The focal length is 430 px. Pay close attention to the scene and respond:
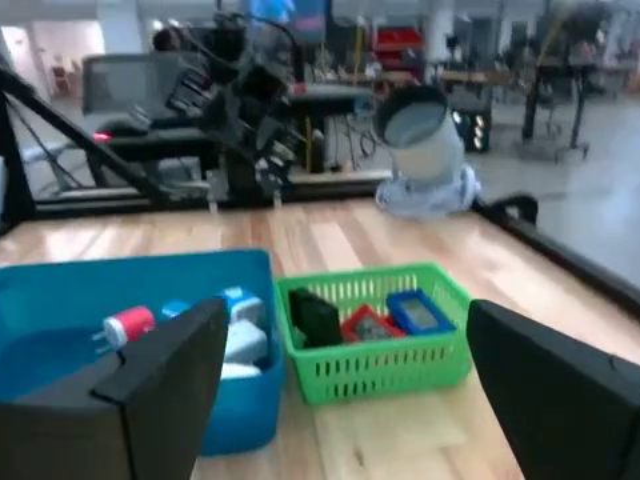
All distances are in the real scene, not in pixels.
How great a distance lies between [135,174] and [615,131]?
509.8 cm

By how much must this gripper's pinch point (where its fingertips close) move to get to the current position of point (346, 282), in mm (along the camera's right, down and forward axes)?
(15, 19, 284)

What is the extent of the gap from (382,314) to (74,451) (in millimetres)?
369

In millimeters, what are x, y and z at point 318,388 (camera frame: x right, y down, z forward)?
(-2, 105, 306)

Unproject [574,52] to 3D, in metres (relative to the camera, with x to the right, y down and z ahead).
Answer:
(2.289, -1.690, 3.953)

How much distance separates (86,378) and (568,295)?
0.502 m

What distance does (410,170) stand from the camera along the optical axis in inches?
26.04

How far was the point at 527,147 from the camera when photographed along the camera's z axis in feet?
13.834

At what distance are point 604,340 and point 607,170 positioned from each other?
442.6 cm

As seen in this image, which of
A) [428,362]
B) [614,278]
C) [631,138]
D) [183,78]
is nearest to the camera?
[428,362]

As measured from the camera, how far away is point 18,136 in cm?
63.4

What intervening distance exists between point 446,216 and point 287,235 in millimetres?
256

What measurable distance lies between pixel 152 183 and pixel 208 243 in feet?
0.614

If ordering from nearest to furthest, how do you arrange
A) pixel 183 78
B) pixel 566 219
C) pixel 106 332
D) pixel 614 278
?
pixel 106 332
pixel 614 278
pixel 183 78
pixel 566 219

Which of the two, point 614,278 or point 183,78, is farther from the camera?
point 183,78

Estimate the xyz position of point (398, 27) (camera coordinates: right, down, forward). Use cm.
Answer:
(68.5, -187.5, 384.6)

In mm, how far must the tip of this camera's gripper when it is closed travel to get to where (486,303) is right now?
32

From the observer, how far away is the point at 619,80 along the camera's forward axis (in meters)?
4.107

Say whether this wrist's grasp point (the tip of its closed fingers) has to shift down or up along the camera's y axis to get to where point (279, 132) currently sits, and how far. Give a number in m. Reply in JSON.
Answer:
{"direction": "up", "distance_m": 0.157}

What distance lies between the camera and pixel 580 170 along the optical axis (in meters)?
4.047

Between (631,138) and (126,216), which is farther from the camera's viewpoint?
(631,138)

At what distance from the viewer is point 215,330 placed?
0.310 ft

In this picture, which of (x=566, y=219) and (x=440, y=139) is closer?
(x=440, y=139)

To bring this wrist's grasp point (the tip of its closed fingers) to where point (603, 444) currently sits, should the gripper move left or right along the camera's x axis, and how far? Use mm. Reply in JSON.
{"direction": "right", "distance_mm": 34}

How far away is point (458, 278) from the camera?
0.502m

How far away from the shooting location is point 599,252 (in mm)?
2639

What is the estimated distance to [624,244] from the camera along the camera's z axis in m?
2.757
